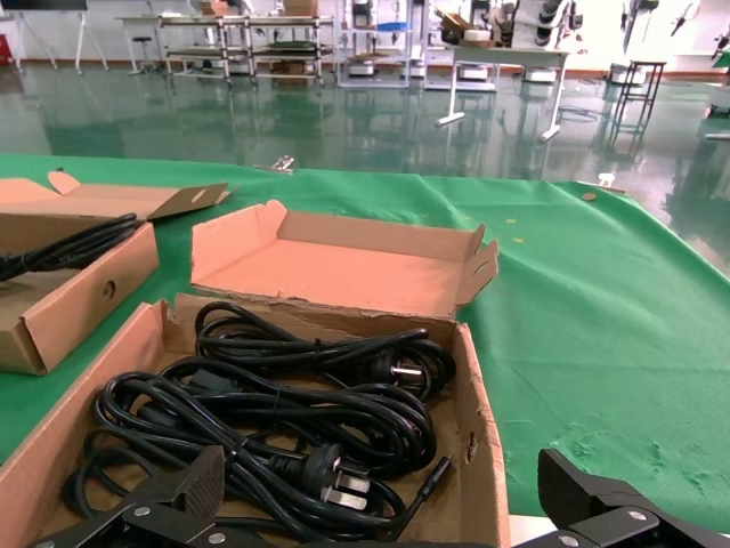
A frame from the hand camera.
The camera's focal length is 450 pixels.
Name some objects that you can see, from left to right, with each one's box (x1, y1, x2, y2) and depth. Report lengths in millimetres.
open cardboard box: [0, 171, 227, 374]; 330 mm
open cardboard box: [0, 202, 510, 548]; 450 mm
black power cable: [0, 213, 137, 282]; 426 mm
black power cable: [63, 303, 453, 541]; 292 mm
white folding table: [116, 15, 164, 74]; 4587 mm
metal shelf rack: [160, 15, 333, 86]; 4565 mm
metal shelf rack: [334, 0, 414, 89]; 4279 mm
metal shelf rack: [420, 0, 500, 92]; 4311 mm
white folding table: [437, 47, 570, 142]; 2643 mm
open cardboard box: [441, 13, 474, 33]; 2815 mm
black stool: [617, 61, 666, 121]; 3980 mm

